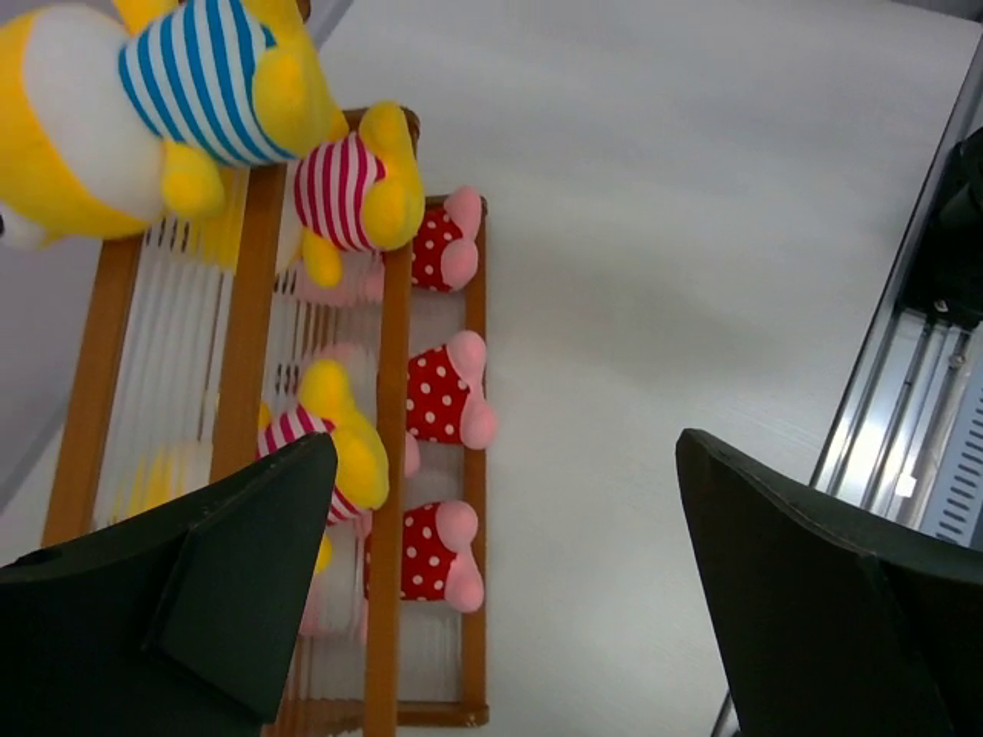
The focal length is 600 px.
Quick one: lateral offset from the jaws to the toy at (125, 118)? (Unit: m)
0.185 m left
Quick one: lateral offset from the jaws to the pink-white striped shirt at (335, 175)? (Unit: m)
0.119 m left
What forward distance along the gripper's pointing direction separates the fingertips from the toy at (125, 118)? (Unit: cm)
19.5 cm
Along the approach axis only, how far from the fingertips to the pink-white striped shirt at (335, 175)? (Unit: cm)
29.2 cm
